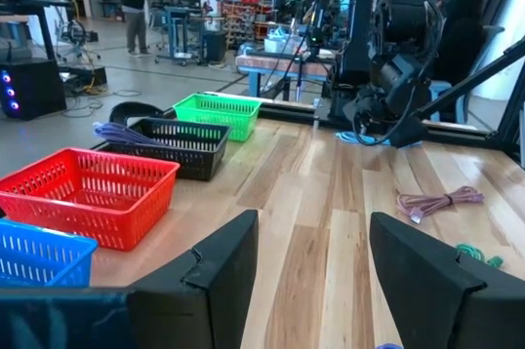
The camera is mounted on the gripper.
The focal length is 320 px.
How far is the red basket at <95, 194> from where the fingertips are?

15.2 inches

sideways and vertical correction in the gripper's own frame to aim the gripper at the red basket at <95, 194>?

left: 10.1 inches and down: 4.0 inches

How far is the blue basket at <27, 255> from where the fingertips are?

11.0 inches

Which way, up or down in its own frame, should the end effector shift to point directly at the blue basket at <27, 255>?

down

